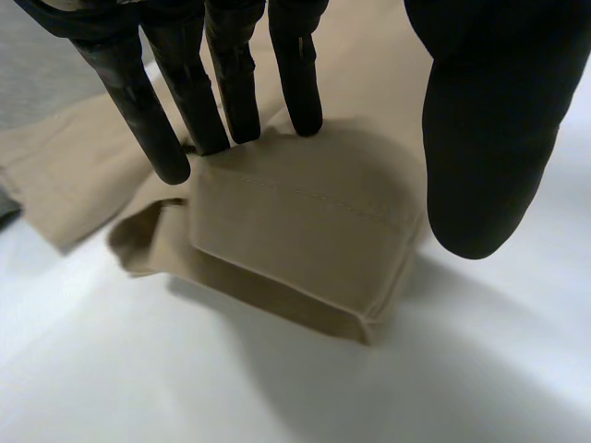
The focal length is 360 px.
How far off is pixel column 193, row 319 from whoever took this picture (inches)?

Roughly 7.3 inches

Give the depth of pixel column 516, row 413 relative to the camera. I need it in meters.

Roughly 0.134 meters

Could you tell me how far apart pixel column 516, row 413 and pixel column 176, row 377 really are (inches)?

Roughly 5.6 inches

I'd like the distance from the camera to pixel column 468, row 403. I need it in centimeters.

Roughly 13.9 centimeters

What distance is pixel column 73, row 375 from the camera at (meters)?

Roughly 0.183 meters

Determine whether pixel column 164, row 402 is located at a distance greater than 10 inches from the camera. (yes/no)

No

